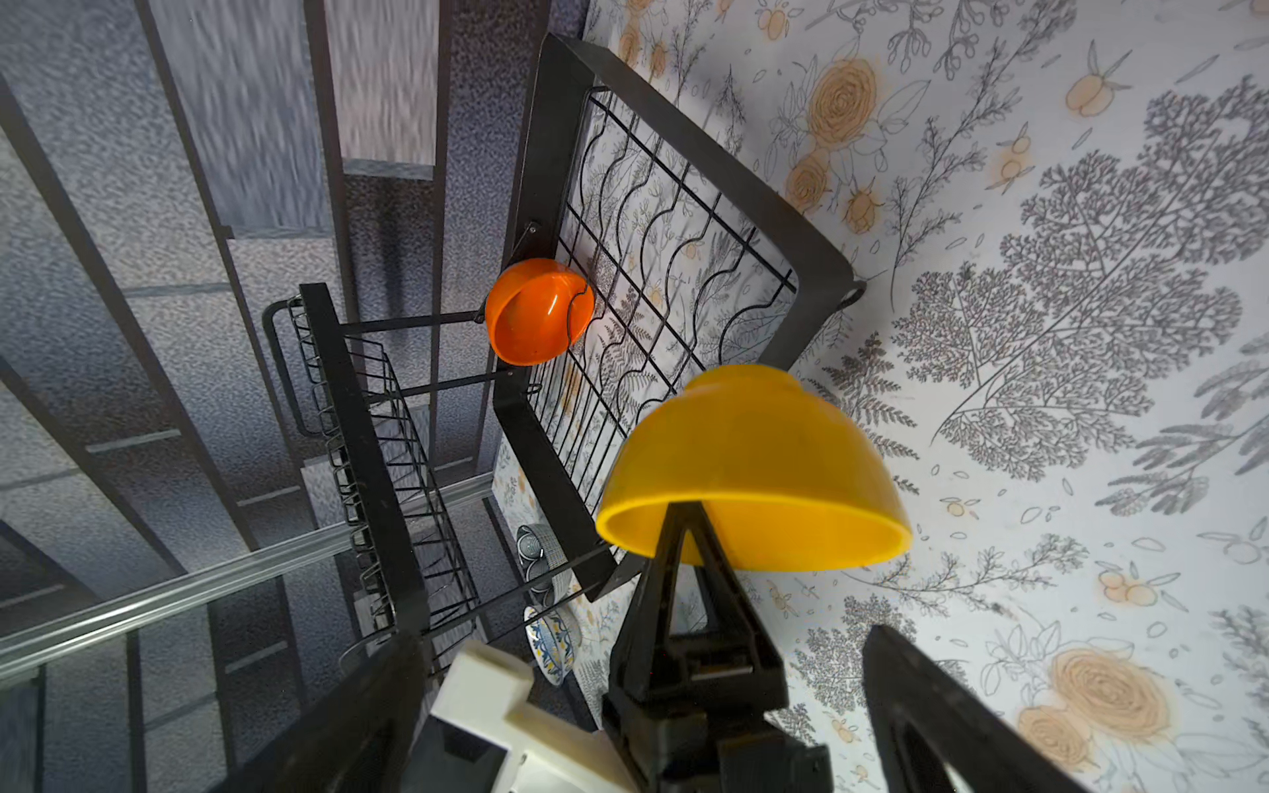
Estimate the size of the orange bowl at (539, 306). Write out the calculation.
Actual size ≈ 11.5 cm
Edge pixels: (508, 363), (563, 265)
Size in pixels = √((563 - 508)² + (363 - 265)²) = 112 px
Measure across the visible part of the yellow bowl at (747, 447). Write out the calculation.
Actual size ≈ 9.9 cm
Edge pixels: (621, 449), (894, 486)
Size in pixels = √((894 - 621)² + (486 - 449)²) = 275 px
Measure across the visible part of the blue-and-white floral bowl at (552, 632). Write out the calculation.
Actual size ≈ 9.2 cm
Edge pixels: (544, 616), (571, 670)
Size in pixels = √((571 - 544)² + (670 - 616)²) = 60 px
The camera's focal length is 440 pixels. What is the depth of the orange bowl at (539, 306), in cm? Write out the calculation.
Distance = focal length · actual size / size in pixels = 440 · 11.5 / 112 = 45.2 cm
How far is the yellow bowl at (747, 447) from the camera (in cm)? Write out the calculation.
Distance = focal length · actual size / size in pixels = 440 · 9.9 / 275 = 15.8 cm
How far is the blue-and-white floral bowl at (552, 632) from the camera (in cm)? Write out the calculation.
Distance = focal length · actual size / size in pixels = 440 · 9.2 / 60 = 67.5 cm
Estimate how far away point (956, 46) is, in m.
0.205
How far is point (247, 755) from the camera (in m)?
0.614
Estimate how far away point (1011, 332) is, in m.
0.211
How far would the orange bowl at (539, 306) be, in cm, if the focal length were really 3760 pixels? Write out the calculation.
Distance = focal length · actual size / size in pixels = 3760 · 11.5 / 112 = 386.1 cm
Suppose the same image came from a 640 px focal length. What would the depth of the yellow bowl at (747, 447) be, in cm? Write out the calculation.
Distance = focal length · actual size / size in pixels = 640 · 9.9 / 275 = 23.0 cm
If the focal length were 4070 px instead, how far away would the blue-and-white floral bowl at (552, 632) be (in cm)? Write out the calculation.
Distance = focal length · actual size / size in pixels = 4070 · 9.2 / 60 = 624.1 cm
